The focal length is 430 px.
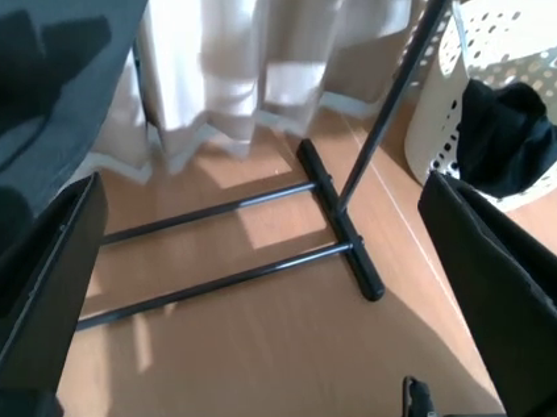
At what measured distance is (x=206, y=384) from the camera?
78.0cm

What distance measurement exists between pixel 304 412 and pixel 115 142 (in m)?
0.649

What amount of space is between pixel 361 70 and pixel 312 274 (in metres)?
0.504

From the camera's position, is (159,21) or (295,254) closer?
(159,21)

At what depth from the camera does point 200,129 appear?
39.91 inches

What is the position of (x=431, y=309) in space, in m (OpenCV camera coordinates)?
(0.307, 0.206, 0.905)

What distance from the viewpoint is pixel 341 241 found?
0.945 metres

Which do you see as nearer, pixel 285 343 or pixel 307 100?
pixel 285 343

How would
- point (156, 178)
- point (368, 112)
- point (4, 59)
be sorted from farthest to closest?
point (368, 112) → point (156, 178) → point (4, 59)

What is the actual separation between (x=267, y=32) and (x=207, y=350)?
2.105 feet

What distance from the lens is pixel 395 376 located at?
2.726 feet

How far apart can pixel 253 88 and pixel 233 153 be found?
186 mm

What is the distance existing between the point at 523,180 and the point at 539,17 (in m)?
0.443

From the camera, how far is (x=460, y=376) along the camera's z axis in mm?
847

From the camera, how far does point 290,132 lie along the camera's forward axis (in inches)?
43.04

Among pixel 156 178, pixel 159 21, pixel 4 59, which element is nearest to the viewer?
pixel 4 59

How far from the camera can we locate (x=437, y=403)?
0.817 metres

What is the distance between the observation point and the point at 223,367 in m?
0.799

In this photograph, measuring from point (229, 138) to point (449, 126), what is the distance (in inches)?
19.17

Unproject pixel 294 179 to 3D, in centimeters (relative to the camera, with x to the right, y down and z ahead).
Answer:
(3.4, -6.9, 102.2)

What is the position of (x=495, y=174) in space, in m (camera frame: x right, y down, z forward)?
(0.358, -0.057, 0.749)

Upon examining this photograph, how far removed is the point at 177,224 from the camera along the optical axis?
918mm

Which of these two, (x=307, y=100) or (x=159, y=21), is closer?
(x=159, y=21)
